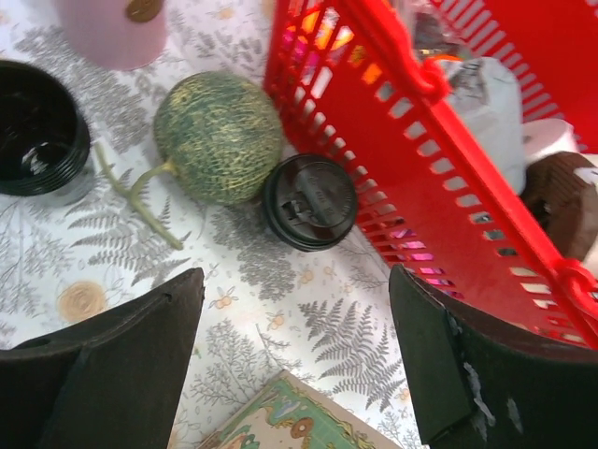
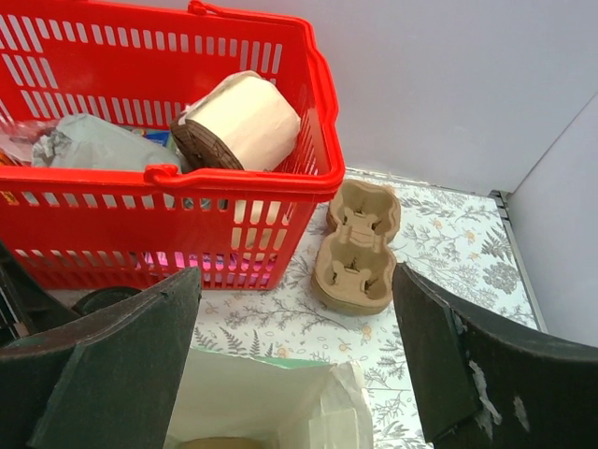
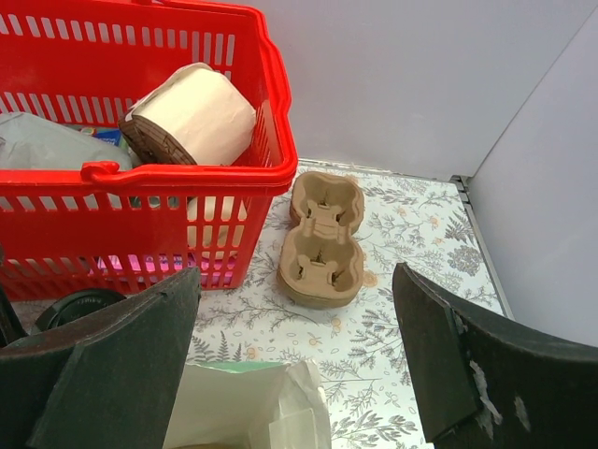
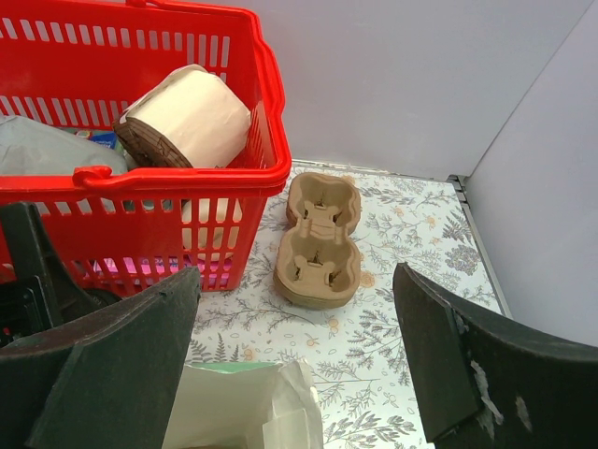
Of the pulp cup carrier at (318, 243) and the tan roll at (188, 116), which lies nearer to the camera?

The tan roll

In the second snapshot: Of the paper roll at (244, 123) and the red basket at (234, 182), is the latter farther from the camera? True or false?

False

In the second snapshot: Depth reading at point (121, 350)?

About 84 mm

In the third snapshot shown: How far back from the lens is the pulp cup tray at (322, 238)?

About 491 mm

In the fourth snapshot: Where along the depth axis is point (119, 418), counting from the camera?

About 84 mm

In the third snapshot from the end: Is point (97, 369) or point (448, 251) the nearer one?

Point (97, 369)

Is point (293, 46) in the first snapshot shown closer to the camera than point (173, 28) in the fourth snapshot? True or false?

True

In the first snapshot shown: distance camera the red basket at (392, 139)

About 275 mm

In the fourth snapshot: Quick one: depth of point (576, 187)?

About 487 mm

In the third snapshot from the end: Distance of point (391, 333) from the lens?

About 488 mm

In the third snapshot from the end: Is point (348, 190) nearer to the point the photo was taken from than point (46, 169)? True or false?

False

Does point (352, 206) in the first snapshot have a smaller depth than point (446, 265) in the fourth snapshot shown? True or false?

True

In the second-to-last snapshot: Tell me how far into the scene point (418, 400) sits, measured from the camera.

About 121 mm

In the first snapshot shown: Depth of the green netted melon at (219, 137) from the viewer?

About 292 mm

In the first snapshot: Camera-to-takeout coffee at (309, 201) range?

About 324 mm

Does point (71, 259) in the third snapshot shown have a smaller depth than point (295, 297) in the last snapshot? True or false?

True

